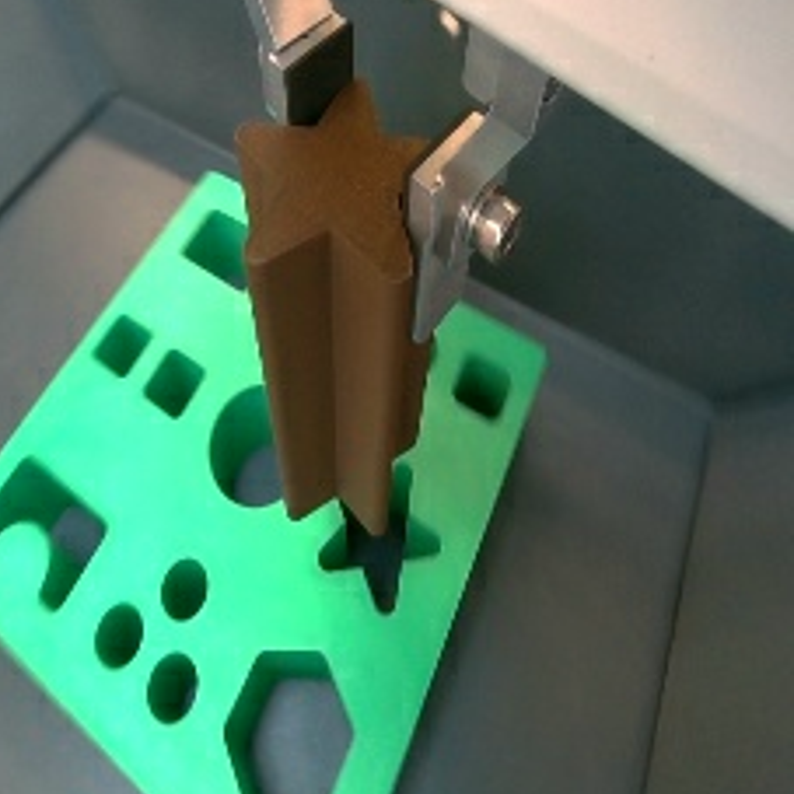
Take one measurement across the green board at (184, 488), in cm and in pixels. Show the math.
Physical size ≈ 22.6 cm
Edges: (35, 408), (445, 628)
Size in pixels = sqrt((445 - 35)^2 + (628 - 408)^2) = 465 px
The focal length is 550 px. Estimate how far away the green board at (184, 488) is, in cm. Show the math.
Distance = focal length * physical size / size in pixels = 550 * 22.6 / 465 = 26.7 cm
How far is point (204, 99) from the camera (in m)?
0.418
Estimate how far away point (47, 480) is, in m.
0.297
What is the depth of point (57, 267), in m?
0.399
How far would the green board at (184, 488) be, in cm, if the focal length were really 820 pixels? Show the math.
Distance = focal length * physical size / size in pixels = 820 * 22.6 / 465 = 39.9 cm
